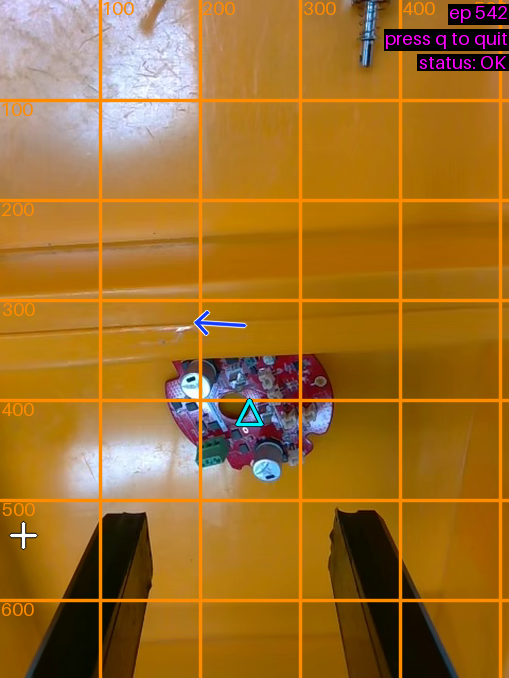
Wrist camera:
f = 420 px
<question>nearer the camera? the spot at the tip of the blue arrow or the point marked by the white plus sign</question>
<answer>The spot at the tip of the blue arrow</answer>
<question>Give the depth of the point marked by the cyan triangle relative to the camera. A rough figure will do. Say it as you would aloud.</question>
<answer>Two hundred thirty-one millimetres</answer>
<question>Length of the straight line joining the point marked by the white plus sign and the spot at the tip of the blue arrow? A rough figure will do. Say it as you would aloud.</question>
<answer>Two hundred twenty-seven millimetres</answer>
